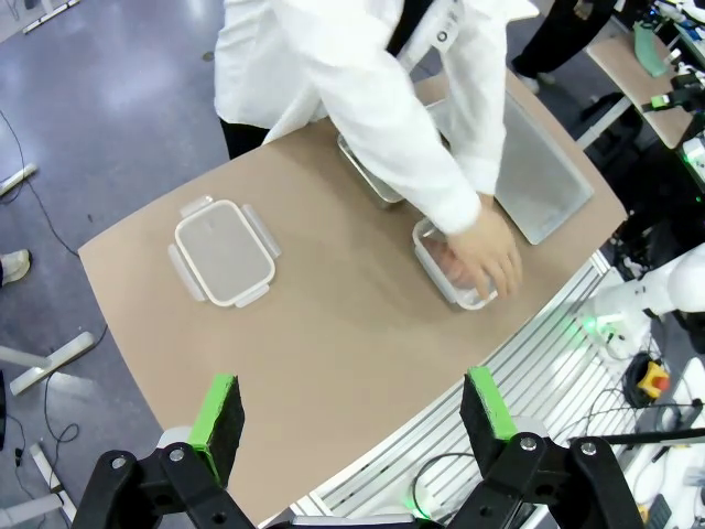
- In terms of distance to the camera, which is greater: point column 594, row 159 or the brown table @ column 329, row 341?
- Point column 594, row 159
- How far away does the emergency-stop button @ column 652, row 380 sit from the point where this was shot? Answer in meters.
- 0.858 m
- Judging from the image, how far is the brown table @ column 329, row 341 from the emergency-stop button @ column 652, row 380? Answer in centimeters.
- 91.0 cm
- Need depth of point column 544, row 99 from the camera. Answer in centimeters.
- 233.9 cm
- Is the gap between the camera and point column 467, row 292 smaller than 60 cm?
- No
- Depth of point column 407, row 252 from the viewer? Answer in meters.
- 0.758 m
